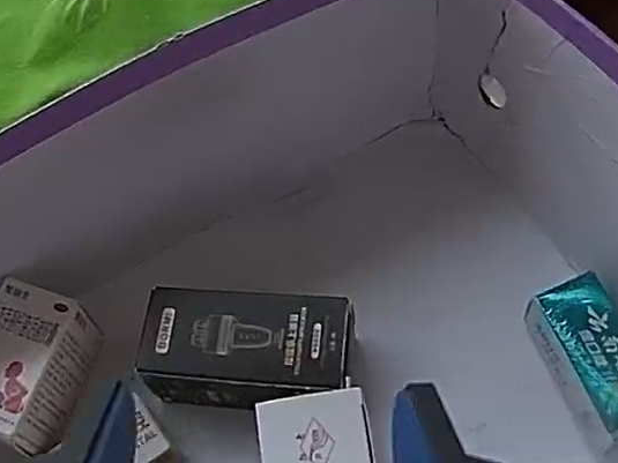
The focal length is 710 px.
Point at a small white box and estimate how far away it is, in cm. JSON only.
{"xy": [313, 448], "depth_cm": 24.4}
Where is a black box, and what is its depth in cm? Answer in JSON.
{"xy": [248, 344], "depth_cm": 27.2}
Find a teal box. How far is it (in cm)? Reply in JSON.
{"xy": [595, 361], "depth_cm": 25.6}
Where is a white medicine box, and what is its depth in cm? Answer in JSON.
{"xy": [20, 366], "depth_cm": 27.8}
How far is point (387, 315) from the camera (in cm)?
31.1
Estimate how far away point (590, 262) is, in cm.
29.4
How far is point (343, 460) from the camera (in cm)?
24.0
